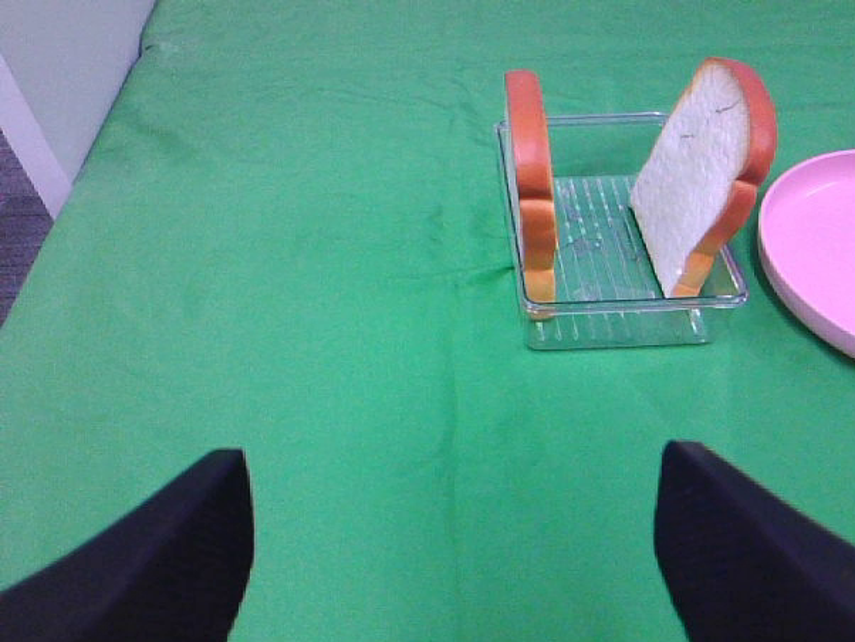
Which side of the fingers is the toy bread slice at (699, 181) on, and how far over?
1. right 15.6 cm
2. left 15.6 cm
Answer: 1. right 15.6 cm
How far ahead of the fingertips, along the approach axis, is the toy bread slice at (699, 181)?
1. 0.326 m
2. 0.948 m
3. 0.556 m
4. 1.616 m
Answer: 1. 0.326 m
